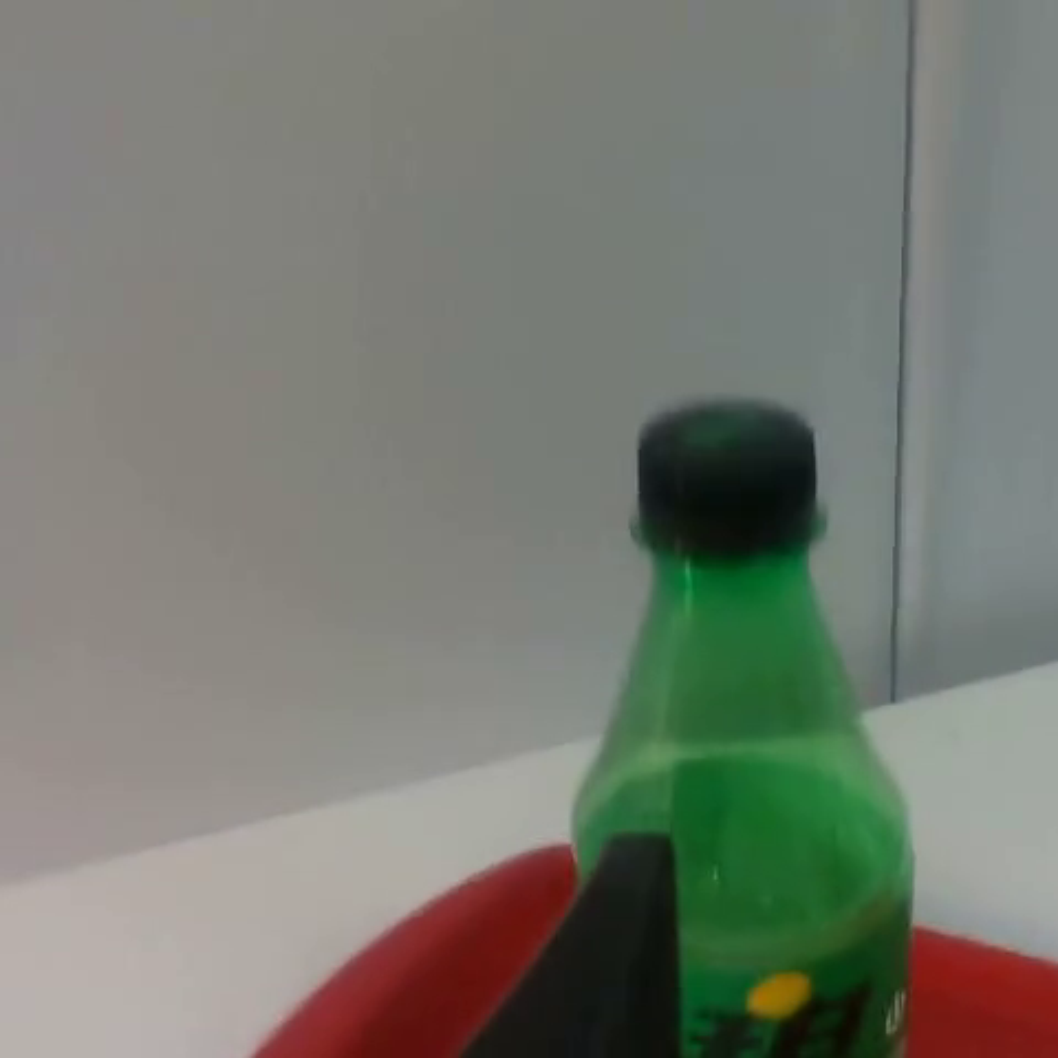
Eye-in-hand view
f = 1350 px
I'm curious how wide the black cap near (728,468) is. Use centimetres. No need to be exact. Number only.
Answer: 3
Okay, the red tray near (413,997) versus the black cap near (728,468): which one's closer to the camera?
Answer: black cap
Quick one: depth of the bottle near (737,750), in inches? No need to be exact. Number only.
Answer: 9
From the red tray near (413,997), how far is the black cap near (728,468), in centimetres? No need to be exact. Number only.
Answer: 27
